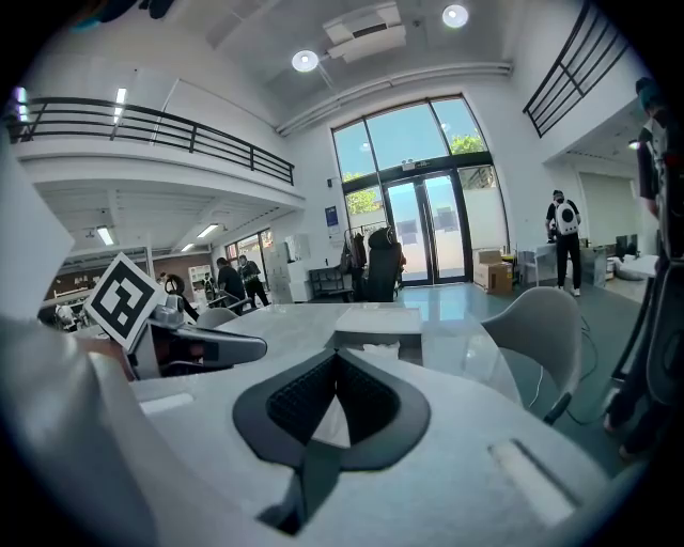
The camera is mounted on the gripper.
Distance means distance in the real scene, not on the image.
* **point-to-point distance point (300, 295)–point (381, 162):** 370 centimetres.
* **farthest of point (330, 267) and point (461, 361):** Point (330, 267).
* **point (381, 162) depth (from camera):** 330 centimetres.
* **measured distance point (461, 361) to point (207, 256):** 754 centimetres.
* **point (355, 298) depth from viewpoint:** 331 centimetres.
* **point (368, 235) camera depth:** 341 centimetres.
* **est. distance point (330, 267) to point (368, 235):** 113 centimetres.
